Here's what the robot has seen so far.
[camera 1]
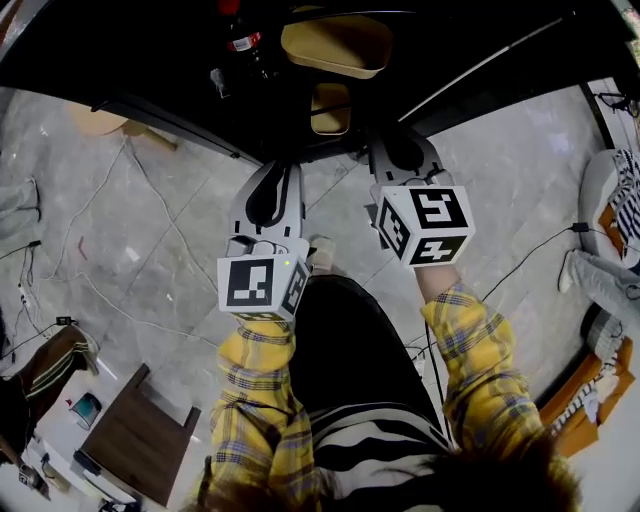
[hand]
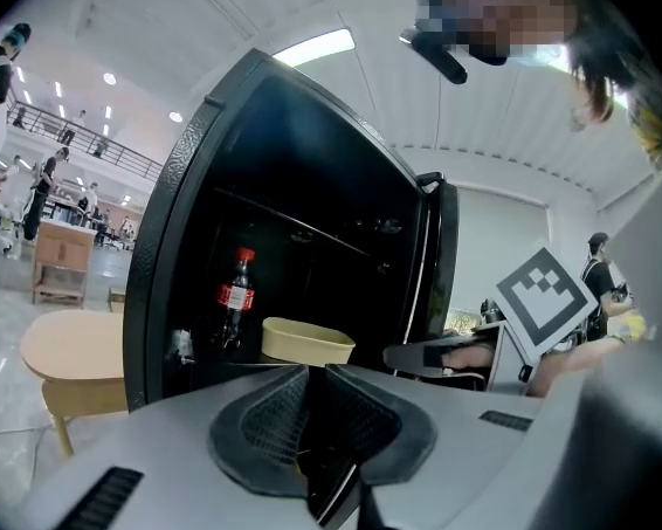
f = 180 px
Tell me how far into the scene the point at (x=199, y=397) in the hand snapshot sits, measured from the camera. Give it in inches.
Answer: 2.1 inches
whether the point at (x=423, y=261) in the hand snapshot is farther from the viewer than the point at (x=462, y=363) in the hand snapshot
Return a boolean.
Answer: true
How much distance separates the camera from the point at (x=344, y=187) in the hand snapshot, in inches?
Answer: 10.0 inches
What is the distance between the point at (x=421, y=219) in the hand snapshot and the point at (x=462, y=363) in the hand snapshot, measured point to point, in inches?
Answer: 8.8 inches
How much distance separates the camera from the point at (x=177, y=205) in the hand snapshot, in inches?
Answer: 3.6 inches
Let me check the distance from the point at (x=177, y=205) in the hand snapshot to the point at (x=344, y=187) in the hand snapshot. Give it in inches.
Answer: 8.5 inches
